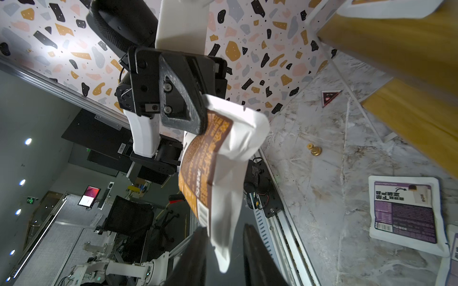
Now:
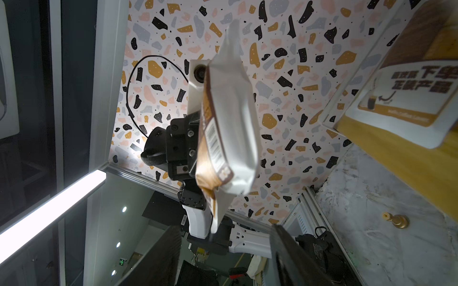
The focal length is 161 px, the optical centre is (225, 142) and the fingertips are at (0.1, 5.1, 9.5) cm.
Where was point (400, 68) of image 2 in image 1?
out of view
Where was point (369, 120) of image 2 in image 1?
[360, 14]
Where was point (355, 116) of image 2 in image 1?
[345, 15]
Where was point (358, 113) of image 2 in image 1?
[350, 10]
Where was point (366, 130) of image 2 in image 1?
[351, 29]
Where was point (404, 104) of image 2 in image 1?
out of view
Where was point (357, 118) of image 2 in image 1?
[346, 16]
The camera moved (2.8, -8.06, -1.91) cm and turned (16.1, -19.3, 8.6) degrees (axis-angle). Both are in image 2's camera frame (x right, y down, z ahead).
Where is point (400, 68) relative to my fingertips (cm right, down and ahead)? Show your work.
In image 1: out of view, so can't triangulate
Estimated depth ≈ 13.2 cm
Right of the camera ≈ 14.4 cm
Down from the camera ≈ -5.7 cm
Offset = (right, down, depth) - fingertips = (14.4, -5.7, 13.2) - (0.1, 5.1, 9.5) = (14.3, -10.8, 3.7) cm
Between the fingers? no
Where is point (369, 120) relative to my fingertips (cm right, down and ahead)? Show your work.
In image 1: (360, 14)
Lens distortion: small
With the camera's turn undone = (360, 14) rotated by (-16.1, 19.3, -8.6) degrees = (416, 20)
Parallax in y = 20 - 120 = -100 px
Pixels from centre = 20 - 142 = -122 px
Depth = (focal length * move down - pixels from centre * move ahead) / parallax = (161 * (-8.06) - (-122) * (-1.91)) / (-100) = (-1297.66 - 233.02) / (-100) = -1530.68 / (-100) = 15.3 cm
Right of the camera = (x - centre x) * depth / focal length = (369 - 225) * 15.3 / 161 = 13.7 cm
Down from the camera = (y - centre y) * depth / focal length = (120 - 142) * 15.3 / 161 = -2.1 cm
Offset = (right, down, depth) - fingertips = (13.7, -2.1, 15.3) - (0.1, 5.1, 9.5) = (13.6, -7.2, 5.8) cm
Between the fingers? no
